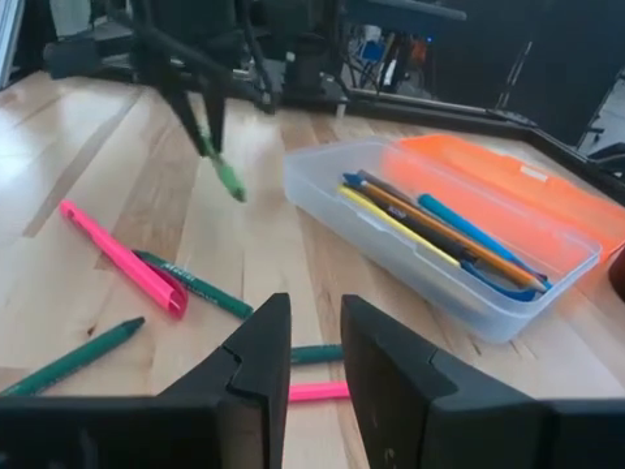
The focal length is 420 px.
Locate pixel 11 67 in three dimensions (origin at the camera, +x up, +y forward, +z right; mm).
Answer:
(198, 469, -355)

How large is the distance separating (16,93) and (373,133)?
17.03 inches

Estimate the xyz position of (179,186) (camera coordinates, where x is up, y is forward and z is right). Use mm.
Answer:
(39, 344, -111)

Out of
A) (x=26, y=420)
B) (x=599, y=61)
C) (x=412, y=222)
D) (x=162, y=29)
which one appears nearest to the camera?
(x=26, y=420)

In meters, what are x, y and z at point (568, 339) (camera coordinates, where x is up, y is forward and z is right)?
(-0.067, 0.283, 0.162)

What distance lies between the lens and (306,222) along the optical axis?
0.340 meters

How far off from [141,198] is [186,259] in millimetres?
84

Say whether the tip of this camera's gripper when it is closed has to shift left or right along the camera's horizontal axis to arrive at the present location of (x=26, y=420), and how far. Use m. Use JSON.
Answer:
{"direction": "left", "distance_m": 0.025}

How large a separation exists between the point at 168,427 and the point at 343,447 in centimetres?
16.7

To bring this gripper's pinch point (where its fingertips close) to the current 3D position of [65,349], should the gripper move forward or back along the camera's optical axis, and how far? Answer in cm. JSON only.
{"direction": "forward", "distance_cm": 8.0}

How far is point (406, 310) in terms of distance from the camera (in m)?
0.271

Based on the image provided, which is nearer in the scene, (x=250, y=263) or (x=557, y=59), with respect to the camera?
(x=250, y=263)

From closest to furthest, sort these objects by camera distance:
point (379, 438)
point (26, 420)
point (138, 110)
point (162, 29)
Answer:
point (26, 420) → point (379, 438) → point (162, 29) → point (138, 110)

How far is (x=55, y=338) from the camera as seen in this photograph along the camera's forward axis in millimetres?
193

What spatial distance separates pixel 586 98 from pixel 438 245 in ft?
13.769

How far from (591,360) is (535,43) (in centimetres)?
408.7

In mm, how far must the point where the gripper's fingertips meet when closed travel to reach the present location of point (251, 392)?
52

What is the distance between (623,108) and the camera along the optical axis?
4918 millimetres

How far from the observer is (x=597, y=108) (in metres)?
3.738

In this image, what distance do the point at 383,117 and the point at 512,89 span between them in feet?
12.237

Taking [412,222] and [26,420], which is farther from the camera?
[412,222]

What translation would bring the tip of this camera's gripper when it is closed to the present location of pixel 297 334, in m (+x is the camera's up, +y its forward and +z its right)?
(-0.035, 0.124, -0.010)

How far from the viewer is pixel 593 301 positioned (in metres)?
0.331

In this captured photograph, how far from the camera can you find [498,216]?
359mm

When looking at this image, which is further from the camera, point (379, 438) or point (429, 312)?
point (429, 312)

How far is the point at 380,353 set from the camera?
77 mm

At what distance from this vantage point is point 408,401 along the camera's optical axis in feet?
0.220
